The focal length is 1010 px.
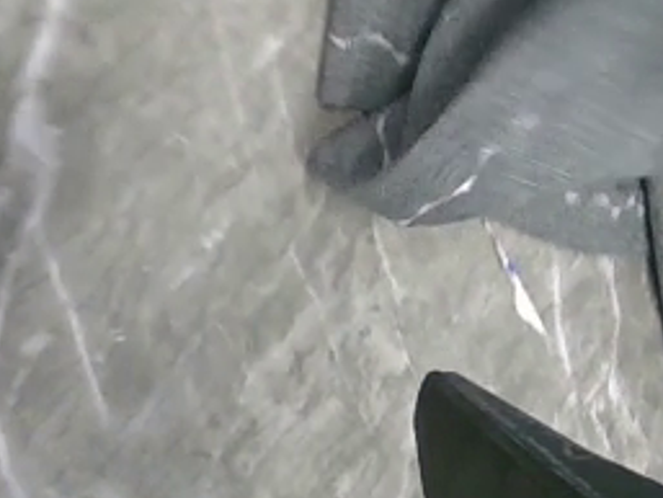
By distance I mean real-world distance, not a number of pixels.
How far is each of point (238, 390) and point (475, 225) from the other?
4.04 inches

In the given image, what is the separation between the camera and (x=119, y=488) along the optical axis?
27.7 cm

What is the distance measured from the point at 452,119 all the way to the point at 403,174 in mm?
21

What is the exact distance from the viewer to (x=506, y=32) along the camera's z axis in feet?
1.004

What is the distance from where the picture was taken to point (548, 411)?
0.370 m

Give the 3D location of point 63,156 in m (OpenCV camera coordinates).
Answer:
(-0.072, -0.025, 0.264)

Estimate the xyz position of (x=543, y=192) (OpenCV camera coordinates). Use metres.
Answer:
(0.061, -0.016, 0.310)

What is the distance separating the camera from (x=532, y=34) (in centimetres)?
30.3

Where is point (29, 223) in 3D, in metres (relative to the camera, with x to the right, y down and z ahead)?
(-0.080, -0.007, 0.259)

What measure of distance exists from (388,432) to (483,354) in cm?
4.5

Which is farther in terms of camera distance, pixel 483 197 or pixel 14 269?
pixel 483 197

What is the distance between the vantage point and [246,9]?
11.58 inches

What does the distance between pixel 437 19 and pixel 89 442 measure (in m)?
0.158

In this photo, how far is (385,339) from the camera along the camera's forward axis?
0.328 meters

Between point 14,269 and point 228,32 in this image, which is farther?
point 228,32

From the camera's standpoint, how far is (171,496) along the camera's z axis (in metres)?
0.286

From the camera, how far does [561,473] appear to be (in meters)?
0.107

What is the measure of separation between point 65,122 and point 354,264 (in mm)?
103

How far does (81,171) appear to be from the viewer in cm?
26.7

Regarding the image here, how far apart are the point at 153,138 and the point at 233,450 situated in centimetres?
9.5
